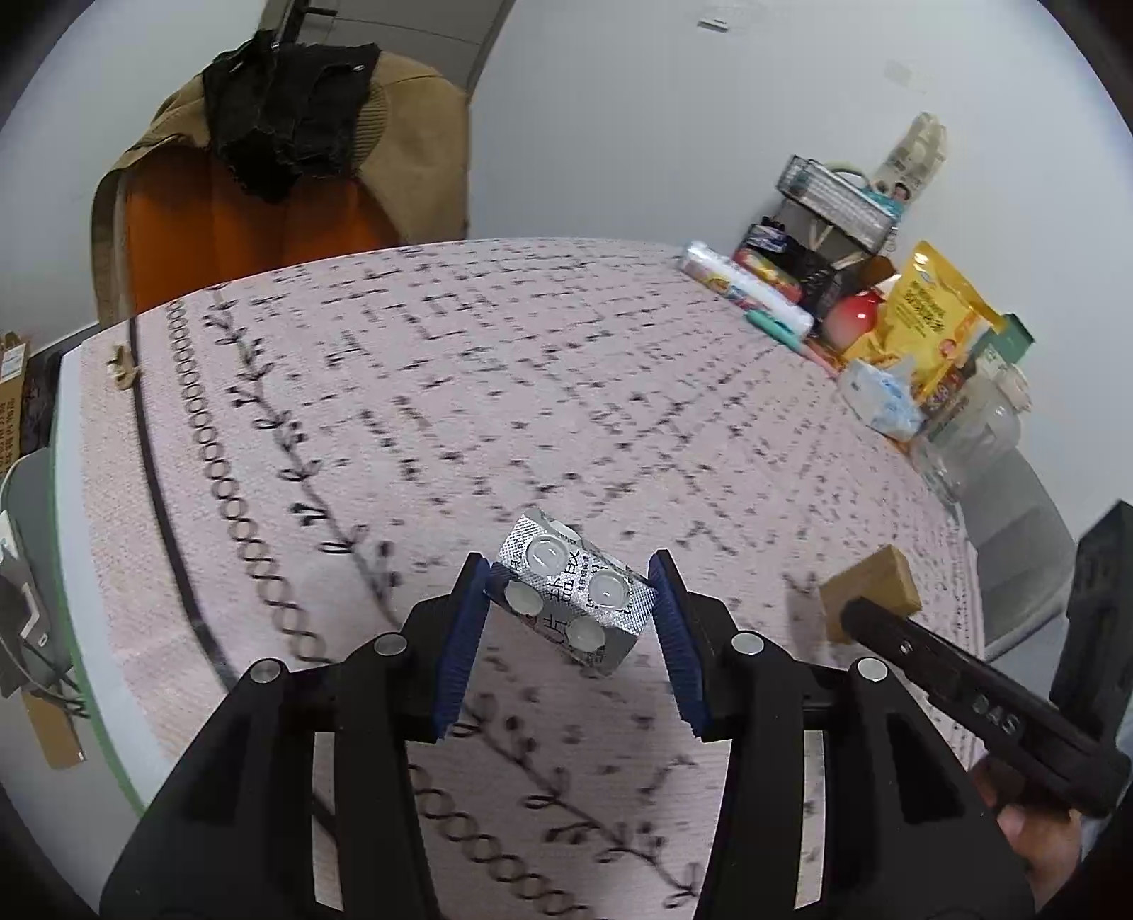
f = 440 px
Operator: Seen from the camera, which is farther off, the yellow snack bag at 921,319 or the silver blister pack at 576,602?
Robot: yellow snack bag
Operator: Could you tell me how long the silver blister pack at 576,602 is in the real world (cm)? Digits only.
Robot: 4.2
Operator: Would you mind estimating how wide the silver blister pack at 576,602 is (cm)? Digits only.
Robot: 2.8
